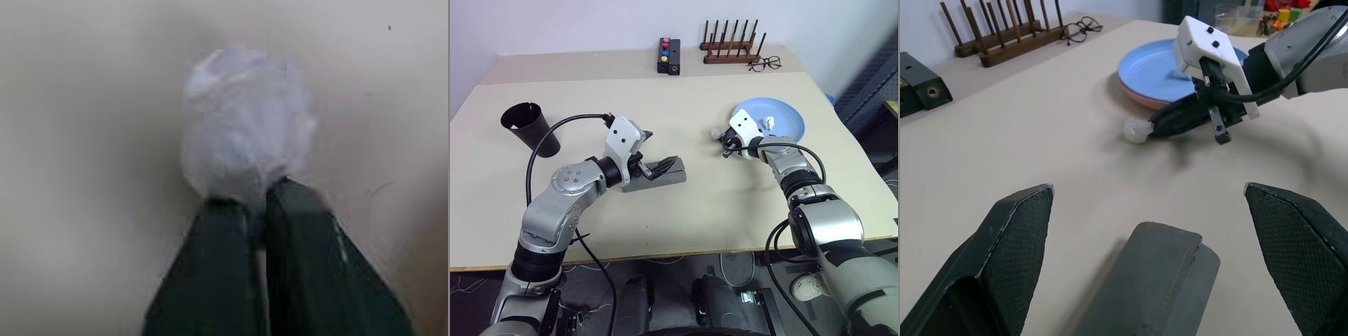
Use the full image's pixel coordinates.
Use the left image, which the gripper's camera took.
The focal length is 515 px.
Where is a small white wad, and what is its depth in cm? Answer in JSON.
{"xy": [244, 119], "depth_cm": 8.9}
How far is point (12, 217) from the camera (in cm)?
9.7
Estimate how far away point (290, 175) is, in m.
0.094
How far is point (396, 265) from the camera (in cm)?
10.5
